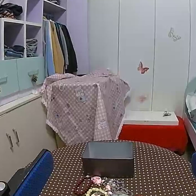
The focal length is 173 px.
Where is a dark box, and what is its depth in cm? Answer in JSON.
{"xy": [108, 163], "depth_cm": 44.3}
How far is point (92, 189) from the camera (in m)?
0.401
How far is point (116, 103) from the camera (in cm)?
165.2
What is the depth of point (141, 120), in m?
1.724
